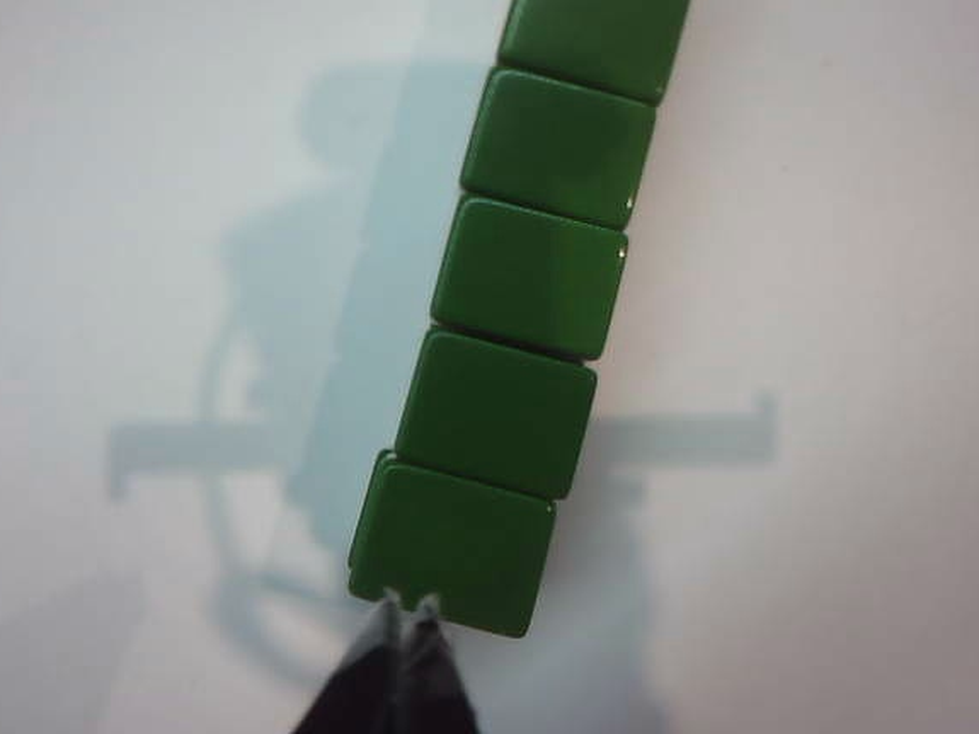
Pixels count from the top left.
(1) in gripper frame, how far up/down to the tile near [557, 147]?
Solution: up 0.025 meters
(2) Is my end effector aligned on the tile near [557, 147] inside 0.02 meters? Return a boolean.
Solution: false
